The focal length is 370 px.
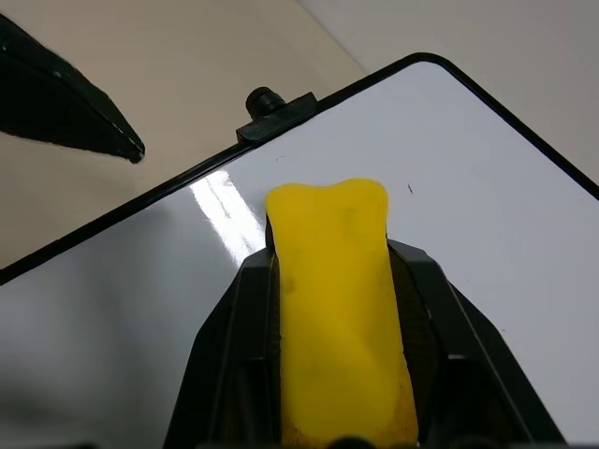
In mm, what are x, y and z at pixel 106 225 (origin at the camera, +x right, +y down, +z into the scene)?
(-57, 1, 111)

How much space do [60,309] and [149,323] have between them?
0.024 meters

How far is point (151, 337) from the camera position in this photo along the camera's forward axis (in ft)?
0.333

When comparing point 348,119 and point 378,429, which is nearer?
point 378,429

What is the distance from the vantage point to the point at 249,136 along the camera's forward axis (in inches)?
5.00

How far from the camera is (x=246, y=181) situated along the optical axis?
0.403 feet

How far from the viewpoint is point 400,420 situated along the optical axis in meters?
0.070

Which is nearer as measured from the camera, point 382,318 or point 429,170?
point 382,318

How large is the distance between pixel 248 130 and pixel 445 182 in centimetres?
7.1

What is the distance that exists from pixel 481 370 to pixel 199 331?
0.050 metres

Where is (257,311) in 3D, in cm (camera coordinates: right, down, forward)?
(-0.7, 1.7, 7.0)

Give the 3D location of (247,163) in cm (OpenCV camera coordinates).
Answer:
(-1.6, -2.1, 12.5)

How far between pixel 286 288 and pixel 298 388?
0.87 inches

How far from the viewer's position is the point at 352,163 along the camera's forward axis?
0.130 meters

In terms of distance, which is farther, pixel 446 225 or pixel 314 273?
pixel 446 225

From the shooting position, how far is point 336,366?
7.6 centimetres

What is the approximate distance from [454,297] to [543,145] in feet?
0.323

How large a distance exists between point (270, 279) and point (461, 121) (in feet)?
0.341

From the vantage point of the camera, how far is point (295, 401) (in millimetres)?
73

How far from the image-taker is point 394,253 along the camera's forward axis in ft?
0.297

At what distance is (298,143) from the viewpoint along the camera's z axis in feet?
0.428
